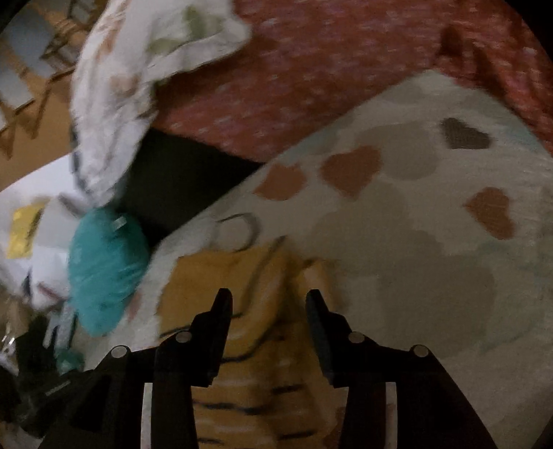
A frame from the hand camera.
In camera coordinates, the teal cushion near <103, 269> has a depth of 41.9 cm.
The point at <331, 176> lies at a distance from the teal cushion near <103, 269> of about 54.1 cm.
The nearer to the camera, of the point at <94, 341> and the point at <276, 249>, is the point at <276, 249>.
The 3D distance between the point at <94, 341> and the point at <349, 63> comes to 101.0 cm.
